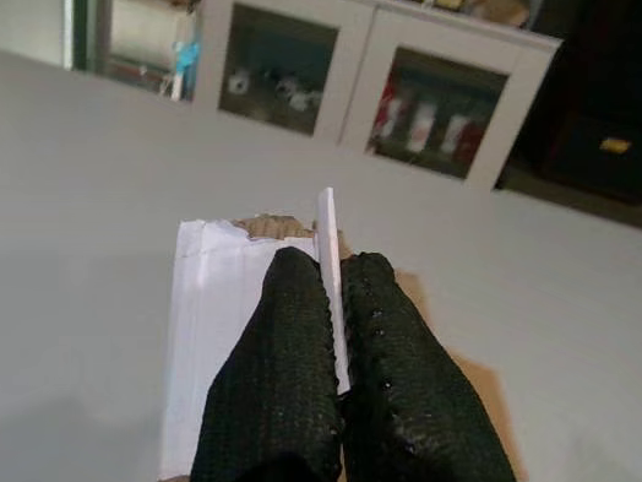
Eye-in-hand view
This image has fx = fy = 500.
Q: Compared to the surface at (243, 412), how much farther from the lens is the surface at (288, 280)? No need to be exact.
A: 24 mm
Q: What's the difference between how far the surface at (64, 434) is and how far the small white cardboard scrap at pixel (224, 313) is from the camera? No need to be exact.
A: 63 mm
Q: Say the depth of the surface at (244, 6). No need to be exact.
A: 992 mm
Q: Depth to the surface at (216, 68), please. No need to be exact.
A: 1037 mm
